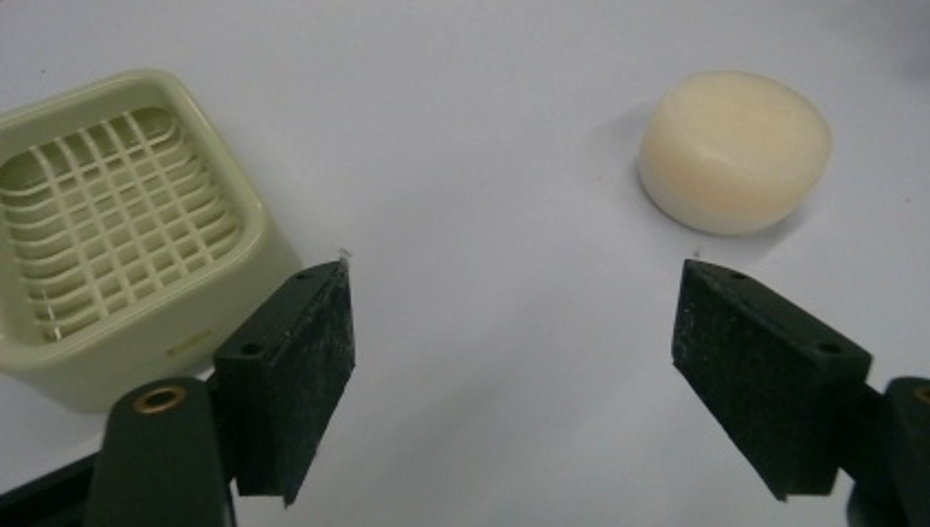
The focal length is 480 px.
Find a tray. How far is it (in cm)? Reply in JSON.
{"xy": [121, 236], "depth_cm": 17.1}
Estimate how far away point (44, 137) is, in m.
0.186
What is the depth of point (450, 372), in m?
0.158
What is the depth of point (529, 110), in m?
0.231
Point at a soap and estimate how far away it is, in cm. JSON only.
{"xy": [735, 150], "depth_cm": 16.9}
